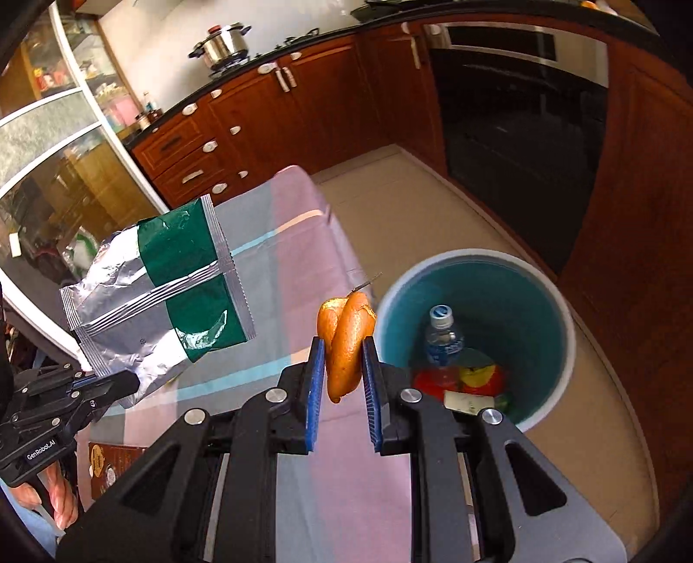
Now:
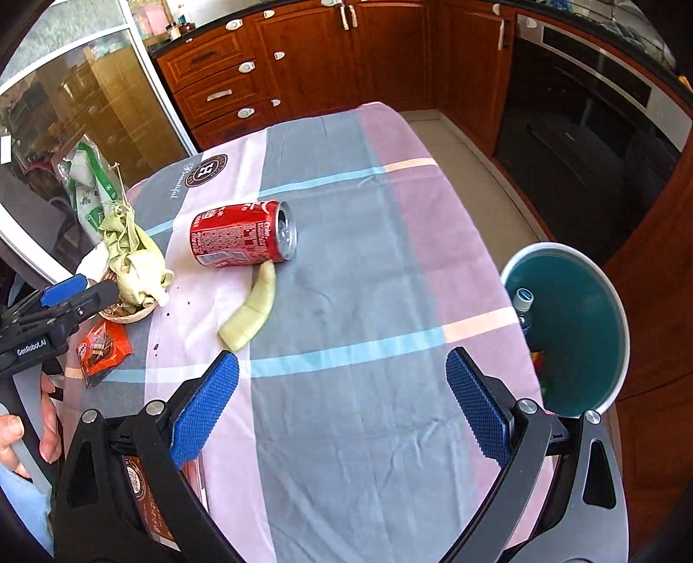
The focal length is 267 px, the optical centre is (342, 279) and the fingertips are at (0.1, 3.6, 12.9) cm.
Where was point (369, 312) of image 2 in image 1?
[243, 350]
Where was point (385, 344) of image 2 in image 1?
[250, 371]
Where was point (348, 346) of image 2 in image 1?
[228, 375]
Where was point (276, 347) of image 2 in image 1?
[190, 380]
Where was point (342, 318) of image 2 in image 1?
[227, 357]
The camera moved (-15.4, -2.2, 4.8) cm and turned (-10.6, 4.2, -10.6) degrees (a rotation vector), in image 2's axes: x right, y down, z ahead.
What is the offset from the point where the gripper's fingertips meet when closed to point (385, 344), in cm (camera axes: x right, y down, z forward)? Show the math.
Same point in image 1: (250, 371)
Lens distortion: too large to triangulate
Depth ~ 19.8 cm
Right of the camera ~ 3.2 cm
Down from the camera ~ 5.0 cm
Offset = (right, down, depth) - fingertips = (3.2, 5.0, 19.8) - (0.1, 3.6, 12.9) = (3.1, 1.4, 6.9) cm
Between the fingers? no
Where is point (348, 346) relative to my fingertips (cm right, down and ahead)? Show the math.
Same point in image 1: (228, 375)
Lens distortion: too large to triangulate
Depth ~ 20.1 cm
Right of the camera ~ 0.5 cm
Down from the camera ~ 5.2 cm
Offset = (right, down, depth) - fingertips = (0.5, 5.2, 20.1) - (0.1, 3.6, 12.9) = (0.4, 1.6, 7.2) cm
Between the fingers? no
